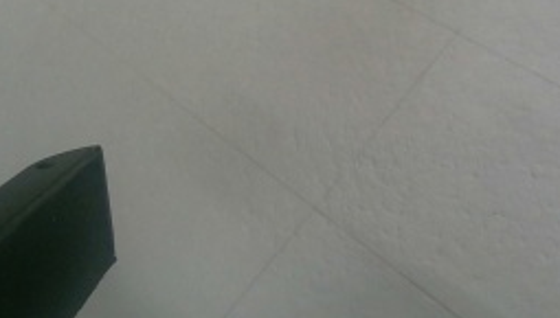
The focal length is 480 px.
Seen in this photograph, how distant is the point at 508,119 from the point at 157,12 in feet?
0.518

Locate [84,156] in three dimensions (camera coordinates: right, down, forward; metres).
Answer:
(-0.034, 0.000, 0.085)

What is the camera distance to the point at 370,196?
0.170 meters

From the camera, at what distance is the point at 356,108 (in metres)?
0.183

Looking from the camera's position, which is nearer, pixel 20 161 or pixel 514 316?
pixel 514 316

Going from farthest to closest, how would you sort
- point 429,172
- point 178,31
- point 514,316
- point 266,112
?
point 178,31 → point 266,112 → point 429,172 → point 514,316

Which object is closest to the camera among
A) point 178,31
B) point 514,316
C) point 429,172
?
point 514,316

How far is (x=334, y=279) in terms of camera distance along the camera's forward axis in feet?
0.534

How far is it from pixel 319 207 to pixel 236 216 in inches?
1.21

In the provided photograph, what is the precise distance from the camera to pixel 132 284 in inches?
6.88

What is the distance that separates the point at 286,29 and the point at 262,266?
99mm

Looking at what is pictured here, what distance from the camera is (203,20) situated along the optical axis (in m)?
0.213

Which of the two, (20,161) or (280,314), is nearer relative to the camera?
(280,314)

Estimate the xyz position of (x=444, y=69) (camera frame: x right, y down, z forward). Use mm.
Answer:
(65, -35, 183)

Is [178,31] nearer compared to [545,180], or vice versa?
[545,180]

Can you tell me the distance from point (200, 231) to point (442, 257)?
0.280 ft

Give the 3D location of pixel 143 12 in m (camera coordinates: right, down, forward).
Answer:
(-0.063, -0.068, 0.221)

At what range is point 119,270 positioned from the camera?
0.177 meters

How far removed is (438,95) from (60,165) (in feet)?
0.459

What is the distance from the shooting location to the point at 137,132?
197 millimetres

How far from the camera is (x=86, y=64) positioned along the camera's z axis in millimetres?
215

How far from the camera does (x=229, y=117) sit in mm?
192

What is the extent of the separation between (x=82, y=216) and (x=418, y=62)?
0.144m
